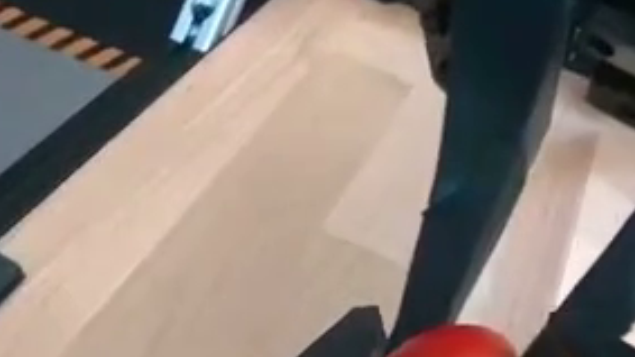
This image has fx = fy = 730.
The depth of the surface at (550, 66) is 5 inches.
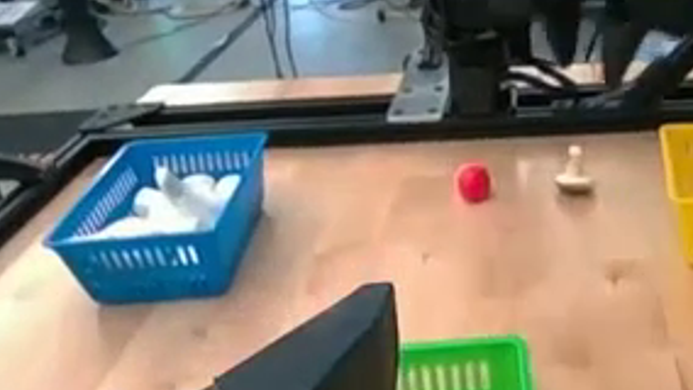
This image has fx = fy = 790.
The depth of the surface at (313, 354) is 3 inches.
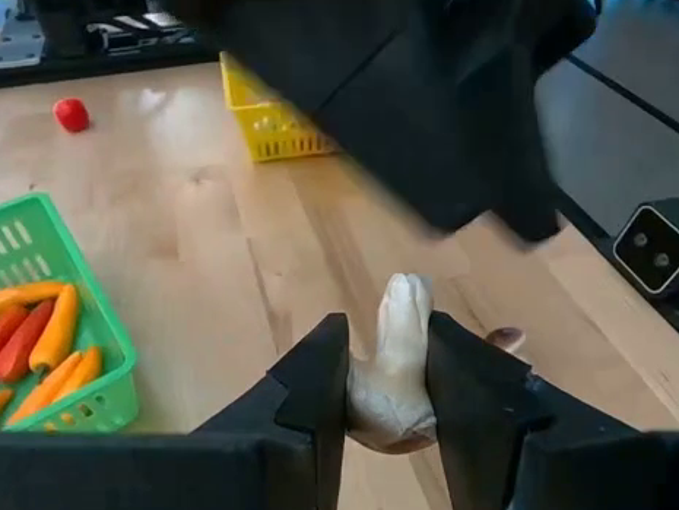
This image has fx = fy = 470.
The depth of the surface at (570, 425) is 2 inches.
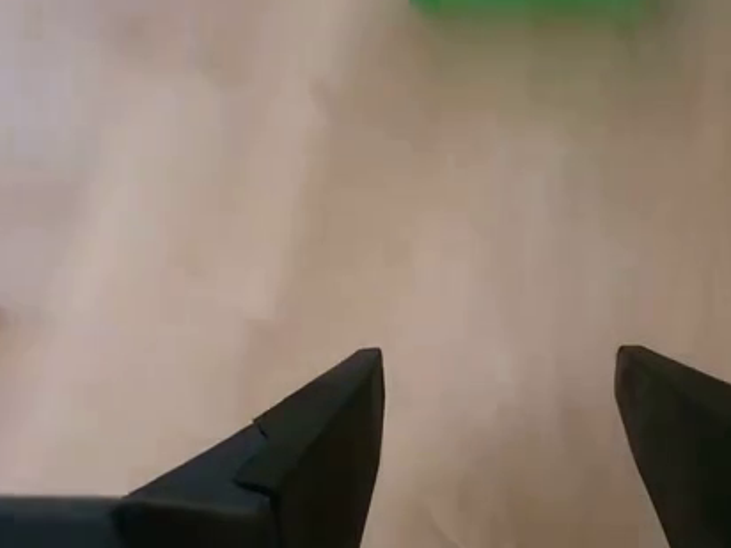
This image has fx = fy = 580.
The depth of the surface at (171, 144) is 10 inches.
